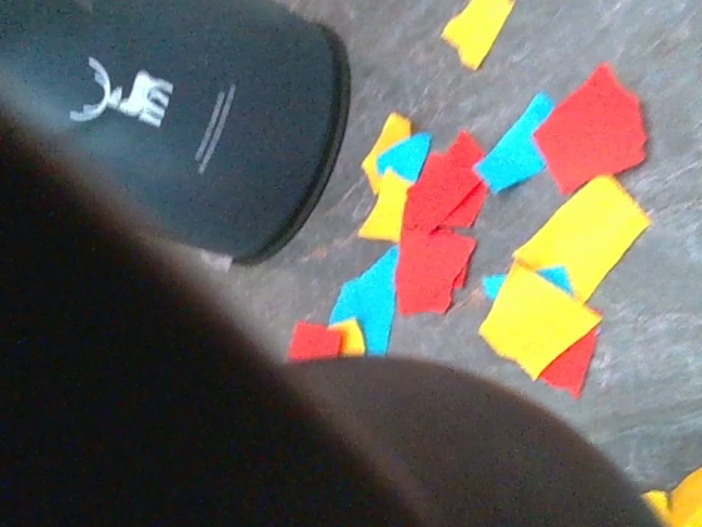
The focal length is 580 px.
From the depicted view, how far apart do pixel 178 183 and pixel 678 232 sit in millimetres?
319

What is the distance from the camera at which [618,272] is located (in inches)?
10.48

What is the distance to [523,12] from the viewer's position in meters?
0.351

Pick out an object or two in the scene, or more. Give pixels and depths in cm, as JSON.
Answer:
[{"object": "bin", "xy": [168, 107], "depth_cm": 39.0}]

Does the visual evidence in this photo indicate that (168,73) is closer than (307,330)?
Yes

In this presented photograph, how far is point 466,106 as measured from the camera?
37.0cm

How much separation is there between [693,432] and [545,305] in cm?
9.1

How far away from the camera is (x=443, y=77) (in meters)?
0.393

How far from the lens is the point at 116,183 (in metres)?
0.407

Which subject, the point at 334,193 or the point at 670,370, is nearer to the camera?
the point at 670,370

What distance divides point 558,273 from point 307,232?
23.6 cm

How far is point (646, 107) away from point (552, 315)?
0.110 m

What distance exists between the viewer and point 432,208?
36.8 cm

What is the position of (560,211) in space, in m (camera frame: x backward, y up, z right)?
(-0.297, 0.027, 0.109)

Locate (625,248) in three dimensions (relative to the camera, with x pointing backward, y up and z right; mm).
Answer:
(-265, 7, 129)

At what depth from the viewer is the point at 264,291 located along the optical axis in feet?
1.670

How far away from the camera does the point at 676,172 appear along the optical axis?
0.256 m

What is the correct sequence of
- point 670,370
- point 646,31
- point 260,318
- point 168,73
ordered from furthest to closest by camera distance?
point 260,318 > point 168,73 > point 646,31 > point 670,370
